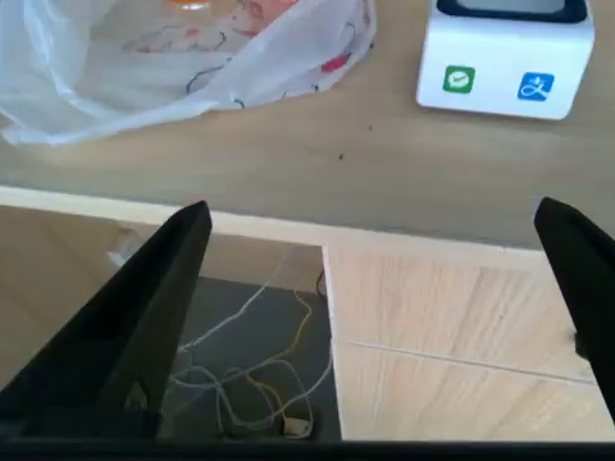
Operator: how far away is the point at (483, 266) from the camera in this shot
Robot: It's about 9.0 in away.
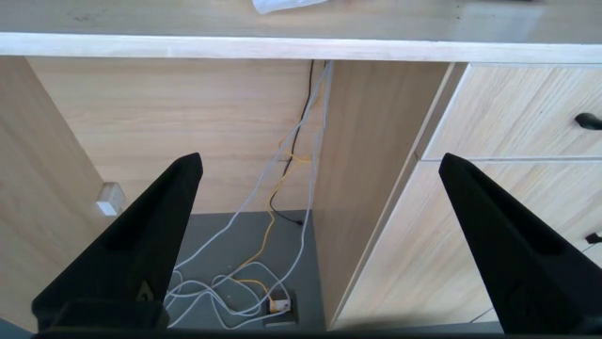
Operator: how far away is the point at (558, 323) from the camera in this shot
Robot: It's about 2.8 in away.
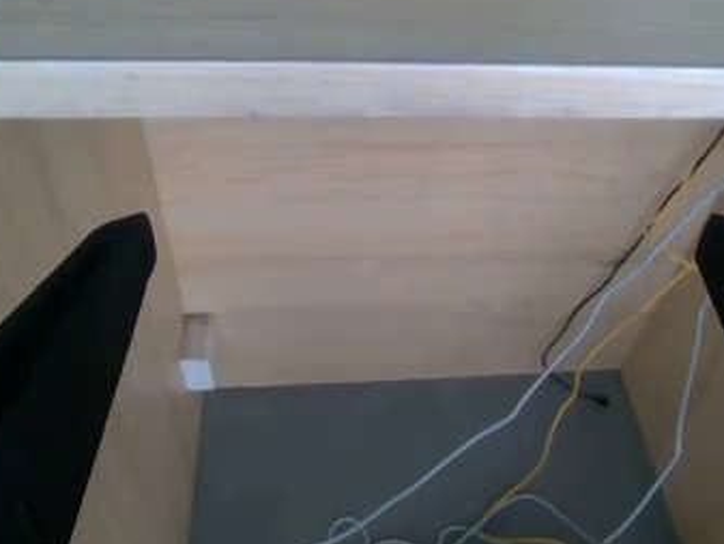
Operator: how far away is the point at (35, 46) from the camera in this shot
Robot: It's about 6.9 in away.
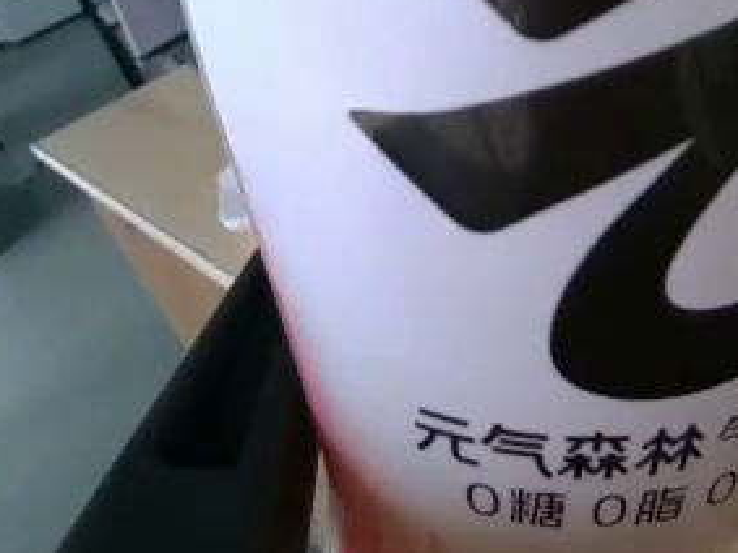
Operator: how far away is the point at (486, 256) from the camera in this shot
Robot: It's about 2.5 in away.
